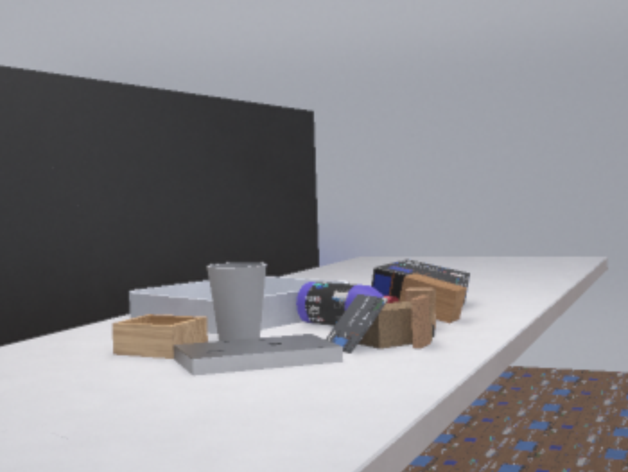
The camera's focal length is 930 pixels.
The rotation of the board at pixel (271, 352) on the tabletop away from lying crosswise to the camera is 20°.
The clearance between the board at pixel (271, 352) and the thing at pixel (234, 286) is 6 cm.
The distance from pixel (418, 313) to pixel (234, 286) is 21 cm.
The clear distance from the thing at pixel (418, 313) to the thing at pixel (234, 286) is 18 cm.
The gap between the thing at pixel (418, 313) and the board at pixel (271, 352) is 10 cm.
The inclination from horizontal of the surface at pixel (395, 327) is 90°.
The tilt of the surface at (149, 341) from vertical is 0°.
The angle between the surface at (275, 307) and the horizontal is 90°.
